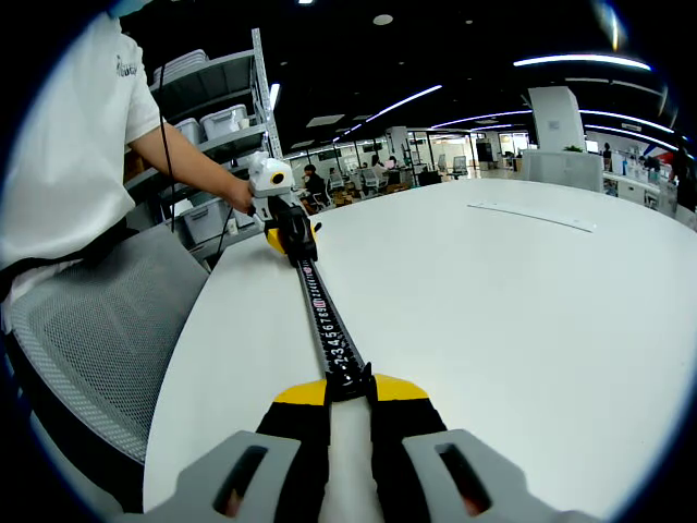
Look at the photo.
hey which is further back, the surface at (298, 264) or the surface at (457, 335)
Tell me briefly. That's the surface at (298, 264).
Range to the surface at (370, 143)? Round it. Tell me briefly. It's roughly 213 inches from the lens.
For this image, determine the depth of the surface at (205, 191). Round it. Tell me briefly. Roughly 15 inches from the viewpoint.
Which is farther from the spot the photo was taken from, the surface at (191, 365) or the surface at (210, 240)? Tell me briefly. The surface at (210, 240) is further.
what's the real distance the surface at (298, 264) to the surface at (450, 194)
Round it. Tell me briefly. Approximately 22 inches.
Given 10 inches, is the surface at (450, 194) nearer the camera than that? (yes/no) no
